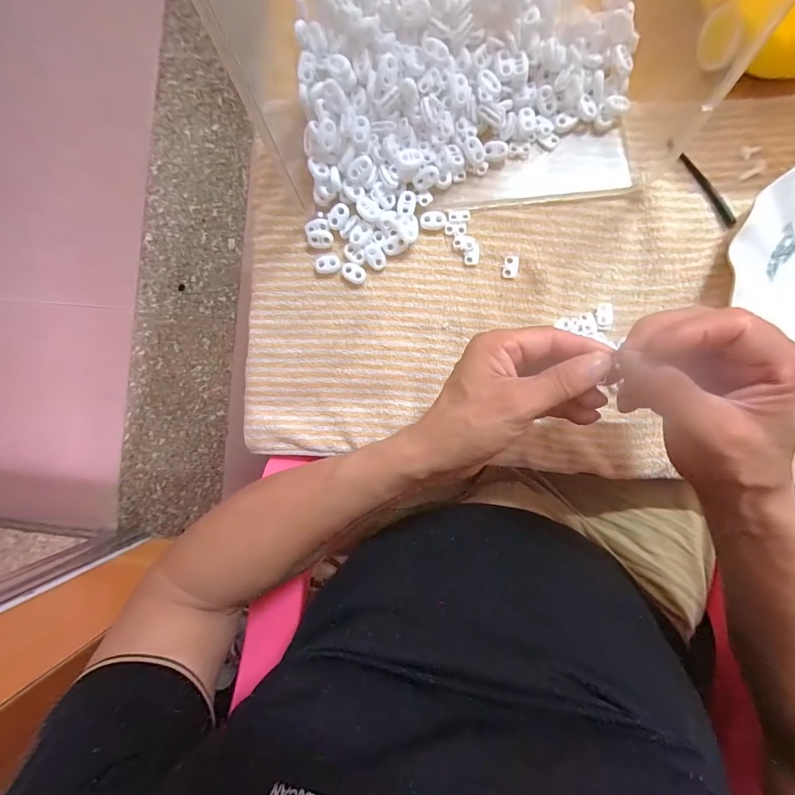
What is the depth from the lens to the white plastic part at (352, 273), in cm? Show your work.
Edge pixels: (341, 274), (366, 274)
Physical span parallel to the image plane ≈ 2.3 cm
Span in pixels = 366 - 341 = 25 px
Focal length ≈ 380 px
Distance = focal length * physical span / span in pixels = 380 * 2.3 / 25 = 35.0 cm
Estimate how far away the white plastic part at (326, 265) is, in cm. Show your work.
Edge pixels: (314, 264), (341, 264)
Physical span parallel to the image plane ≈ 2.4 cm
Span in pixels = 341 - 314 = 27 px
Distance = focal length * physical span / span in pixels = 380 * 2.4 / 27 = 33.8 cm
